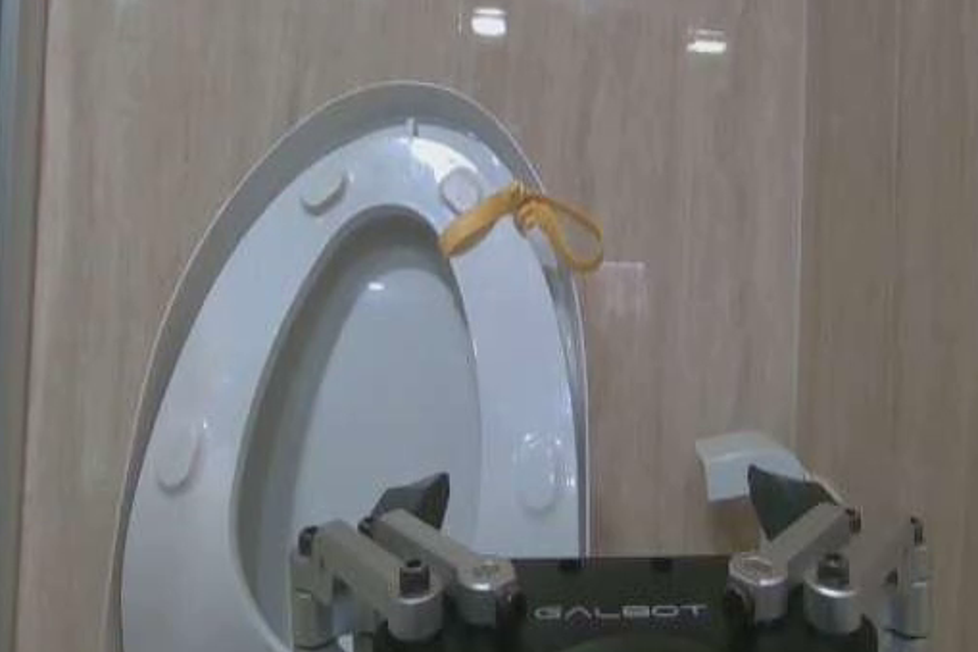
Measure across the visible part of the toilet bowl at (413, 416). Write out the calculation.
True span ≈ 37.6 cm
Edges: (137, 416), (585, 416)
Apparent span = 585 − 137 = 448 px
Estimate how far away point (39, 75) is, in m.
0.741
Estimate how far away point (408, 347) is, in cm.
58.3
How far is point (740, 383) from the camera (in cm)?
66.3
